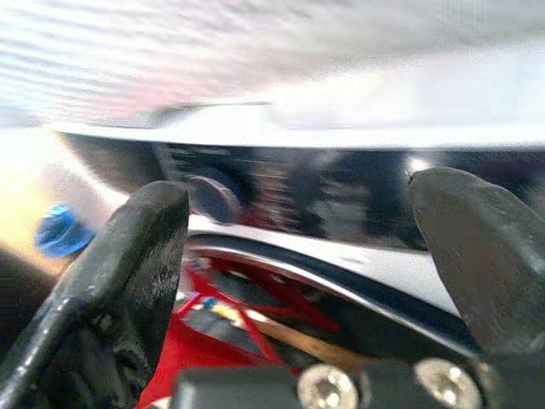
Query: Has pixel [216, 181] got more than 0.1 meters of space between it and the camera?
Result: Yes
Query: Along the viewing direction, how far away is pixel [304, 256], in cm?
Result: Roughly 30.0 centimeters from the viewpoint.
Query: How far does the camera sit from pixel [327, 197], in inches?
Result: 9.0 inches, roughly.
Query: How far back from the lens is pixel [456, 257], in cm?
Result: 8.2 centimeters from the camera.
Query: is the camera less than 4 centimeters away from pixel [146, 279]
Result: No
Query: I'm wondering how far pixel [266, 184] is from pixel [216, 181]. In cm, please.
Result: I'd say 3.8 centimeters.
